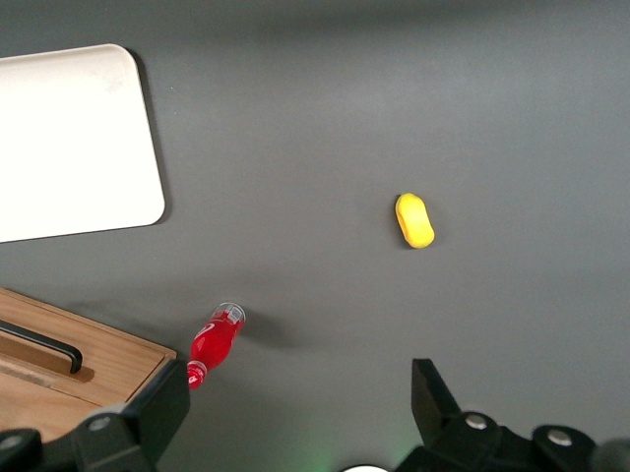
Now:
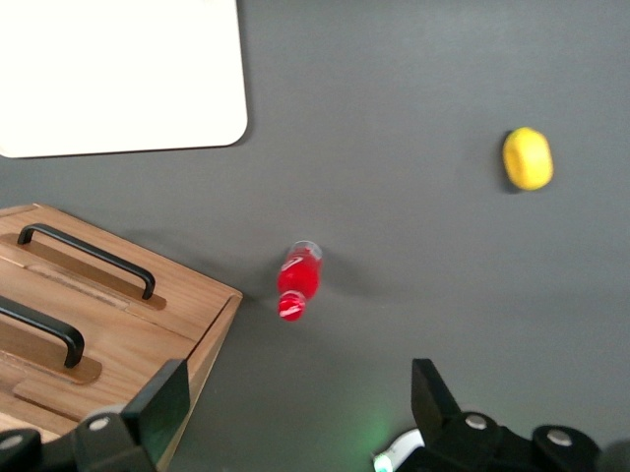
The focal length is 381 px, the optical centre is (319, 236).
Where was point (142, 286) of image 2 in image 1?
[70, 362]
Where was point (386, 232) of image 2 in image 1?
[300, 290]
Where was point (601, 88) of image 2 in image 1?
[475, 153]
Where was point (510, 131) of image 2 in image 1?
[400, 195]
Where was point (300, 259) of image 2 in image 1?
[213, 325]
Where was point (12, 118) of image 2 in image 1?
out of view
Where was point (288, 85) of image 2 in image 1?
[198, 169]
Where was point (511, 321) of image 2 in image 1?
hidden
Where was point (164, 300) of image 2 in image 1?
[93, 371]
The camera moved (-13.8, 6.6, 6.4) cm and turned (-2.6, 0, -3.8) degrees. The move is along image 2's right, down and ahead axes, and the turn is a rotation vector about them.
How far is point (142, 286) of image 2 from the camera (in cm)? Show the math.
In image 1: (70, 362)
Lens distortion: small
Corrected for the turn = (70, 362) rotated by (2.6, 0, 3.8) degrees = (66, 327)
Disparity in x = 66 - 142 = -76 px
Pixels from centre = 66 - 319 = -253 px
Depth = (focal length * move right - pixels from centre * move ahead) / disparity = (381 * (-13.8) - (-253) * 6.4) / (-76) = (-5257.8 - (-1619.2)) / (-76) = -3638.6 / (-76) = 47.9 cm
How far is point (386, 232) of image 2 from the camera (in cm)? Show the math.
In image 1: (300, 290)
Lens distortion: small
Corrected for the turn = (300, 290) rotated by (2.6, 0, 3.8) degrees = (297, 271)
Disparity in x = 297 - 386 = -89 px
Pixels from centre = 297 - 319 = -22 px
Depth = (focal length * move right - pixels from centre * move ahead) / disparity = (381 * (-13.8) - (-22) * 6.4) / (-89) = (-5257.8 - (-140.8)) / (-89) = -5117 / (-89) = 57.5 cm
